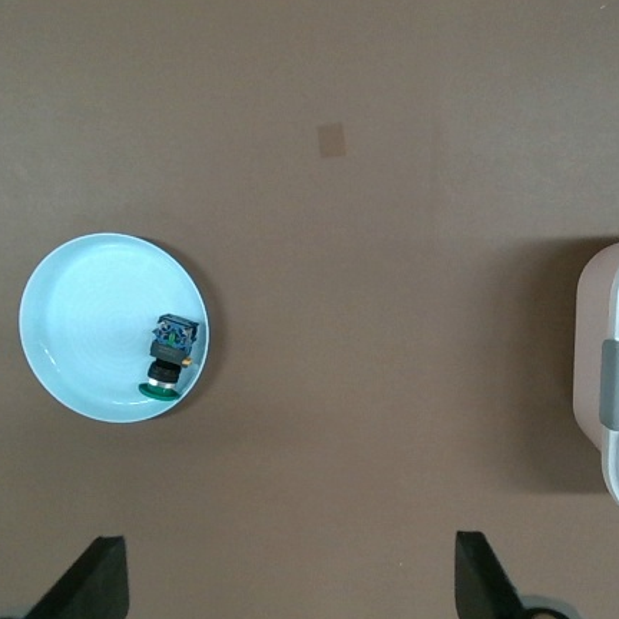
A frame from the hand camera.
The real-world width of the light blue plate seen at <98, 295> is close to 7 in.
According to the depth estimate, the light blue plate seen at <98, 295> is 21 in from the camera.
